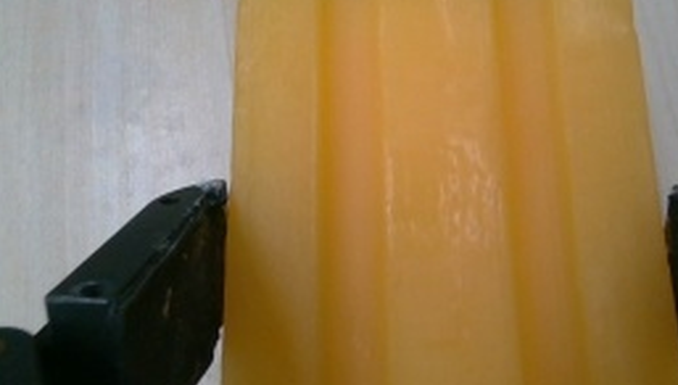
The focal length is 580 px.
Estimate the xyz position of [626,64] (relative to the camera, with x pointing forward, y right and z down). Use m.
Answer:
(0.090, 0.048, -0.021)

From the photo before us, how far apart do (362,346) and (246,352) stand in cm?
1.6

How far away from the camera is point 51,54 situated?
0.20m

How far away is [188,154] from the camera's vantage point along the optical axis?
19.2cm

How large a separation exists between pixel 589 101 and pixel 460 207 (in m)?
0.03

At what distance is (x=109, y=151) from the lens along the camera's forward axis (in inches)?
7.68

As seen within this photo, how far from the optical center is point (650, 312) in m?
0.07

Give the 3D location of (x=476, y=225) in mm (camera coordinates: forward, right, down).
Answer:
(78, 19, 5)

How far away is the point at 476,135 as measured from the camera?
0.263ft

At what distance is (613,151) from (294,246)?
0.05m

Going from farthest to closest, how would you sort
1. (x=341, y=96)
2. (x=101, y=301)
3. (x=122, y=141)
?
(x=122, y=141)
(x=341, y=96)
(x=101, y=301)

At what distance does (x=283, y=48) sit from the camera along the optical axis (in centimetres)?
8.6

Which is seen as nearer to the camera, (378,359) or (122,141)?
(378,359)

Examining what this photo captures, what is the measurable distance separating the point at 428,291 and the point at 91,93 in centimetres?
16.3

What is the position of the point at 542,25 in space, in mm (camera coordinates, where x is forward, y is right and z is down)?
(100, 37, -30)

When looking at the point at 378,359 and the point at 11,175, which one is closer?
the point at 378,359

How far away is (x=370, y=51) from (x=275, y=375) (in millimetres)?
48

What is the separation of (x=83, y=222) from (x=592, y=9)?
6.39 inches

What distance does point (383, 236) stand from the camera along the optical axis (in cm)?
7.9

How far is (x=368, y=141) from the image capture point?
0.269ft

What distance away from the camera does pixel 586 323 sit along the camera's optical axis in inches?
2.93

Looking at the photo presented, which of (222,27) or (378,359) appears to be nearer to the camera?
(378,359)

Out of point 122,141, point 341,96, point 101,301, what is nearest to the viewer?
point 101,301
